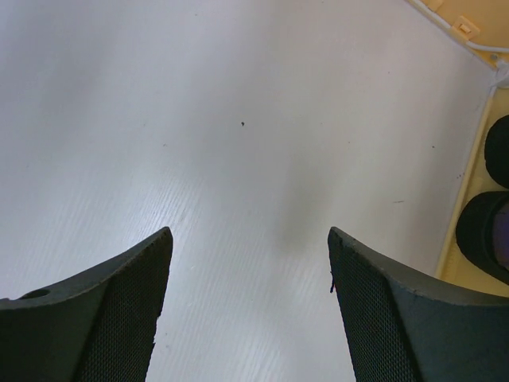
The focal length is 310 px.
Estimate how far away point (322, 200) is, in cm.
29.5
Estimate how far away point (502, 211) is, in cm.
24.5
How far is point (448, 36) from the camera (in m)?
0.299
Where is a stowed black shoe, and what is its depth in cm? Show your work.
Location: (483, 222)
Edges: (482, 193), (482, 269)
Apparent size = 269 - 193 = 76 px
Real size ≈ 6.7 cm
Depth = focal length × real size / apparent size = 310 × 6.7 / 76 = 27.3 cm
